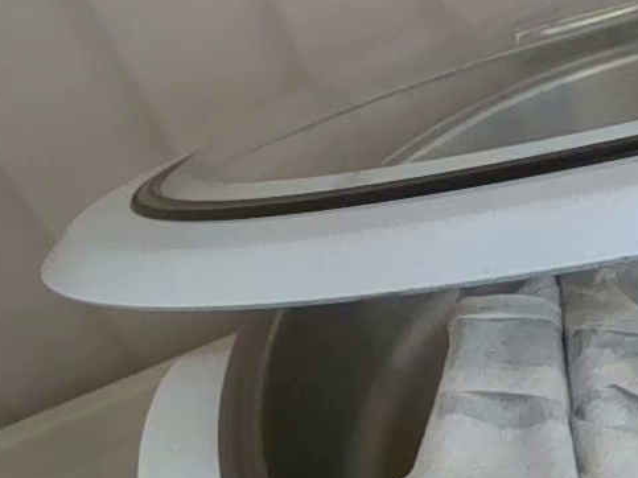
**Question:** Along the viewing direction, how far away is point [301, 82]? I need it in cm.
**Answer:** 43.4

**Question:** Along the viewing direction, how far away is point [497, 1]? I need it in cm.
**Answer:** 42.2

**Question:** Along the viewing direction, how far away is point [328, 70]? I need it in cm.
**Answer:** 43.2

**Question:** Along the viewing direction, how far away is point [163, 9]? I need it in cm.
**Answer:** 41.0

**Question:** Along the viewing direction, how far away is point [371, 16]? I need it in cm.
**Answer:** 42.2

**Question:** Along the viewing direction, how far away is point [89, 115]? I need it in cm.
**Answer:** 43.1

